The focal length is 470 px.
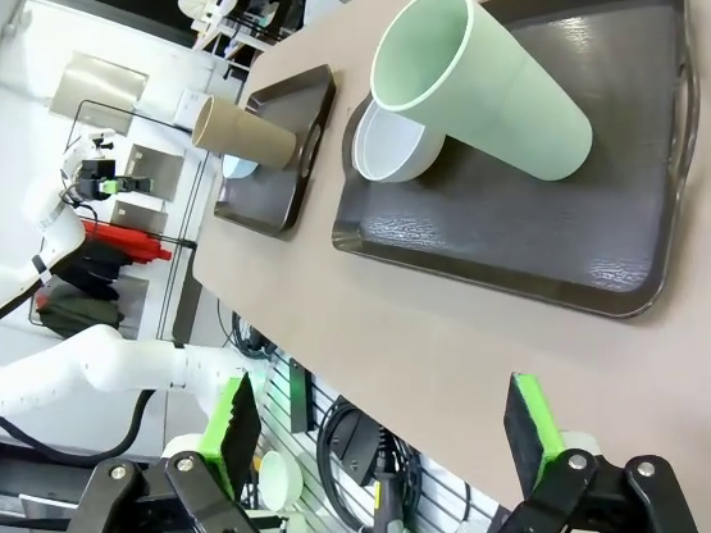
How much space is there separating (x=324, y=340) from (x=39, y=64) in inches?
162.48

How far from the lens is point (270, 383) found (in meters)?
0.962

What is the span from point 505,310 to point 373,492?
1.396ft

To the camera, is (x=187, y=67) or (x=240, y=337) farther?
(x=187, y=67)

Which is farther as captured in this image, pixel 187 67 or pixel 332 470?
pixel 187 67

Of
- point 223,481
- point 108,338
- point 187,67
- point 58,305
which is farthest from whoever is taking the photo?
point 187,67

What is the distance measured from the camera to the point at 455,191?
0.427 meters

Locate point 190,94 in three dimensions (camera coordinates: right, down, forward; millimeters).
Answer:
(-1478, -1520, 3762)

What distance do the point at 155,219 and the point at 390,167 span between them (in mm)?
3923

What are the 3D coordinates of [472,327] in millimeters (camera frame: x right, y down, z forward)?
(99, 52, 387)

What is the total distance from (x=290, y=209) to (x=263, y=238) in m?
0.123

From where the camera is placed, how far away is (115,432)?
13.003 ft

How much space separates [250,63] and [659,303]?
3672mm

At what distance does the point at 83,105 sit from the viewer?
3382mm

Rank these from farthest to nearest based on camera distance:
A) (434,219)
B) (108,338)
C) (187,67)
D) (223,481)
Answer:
(187,67) > (108,338) > (434,219) > (223,481)

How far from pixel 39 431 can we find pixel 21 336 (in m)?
0.963

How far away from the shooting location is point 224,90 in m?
4.015

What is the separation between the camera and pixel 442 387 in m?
0.400

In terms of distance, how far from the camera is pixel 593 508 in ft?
0.266

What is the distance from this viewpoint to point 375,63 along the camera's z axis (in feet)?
0.942

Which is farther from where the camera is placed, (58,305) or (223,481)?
(58,305)

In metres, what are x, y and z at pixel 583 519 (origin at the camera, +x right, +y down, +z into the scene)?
(0.049, 0.055, 0.082)

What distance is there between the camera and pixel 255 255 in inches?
31.11
